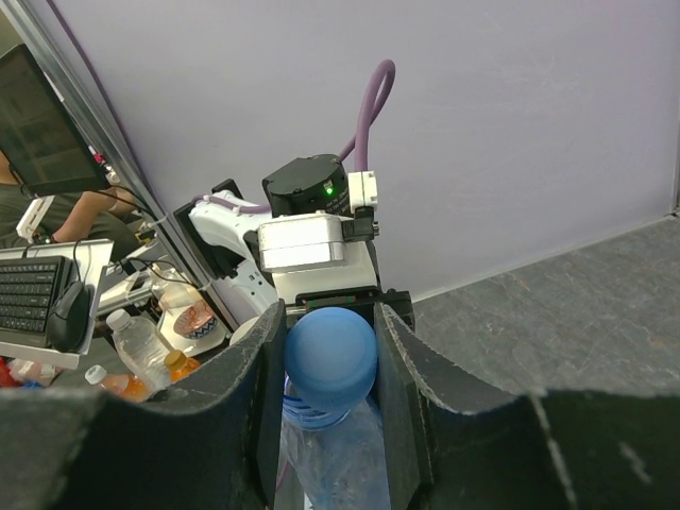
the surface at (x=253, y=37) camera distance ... 66.9 cm.
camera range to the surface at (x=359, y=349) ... 13.1 cm.
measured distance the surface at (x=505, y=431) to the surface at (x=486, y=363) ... 71.7 cm.
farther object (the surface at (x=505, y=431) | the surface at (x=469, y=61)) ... The surface at (x=469, y=61).
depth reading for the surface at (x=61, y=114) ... 57.5 cm.
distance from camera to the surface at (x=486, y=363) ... 70.1 cm.
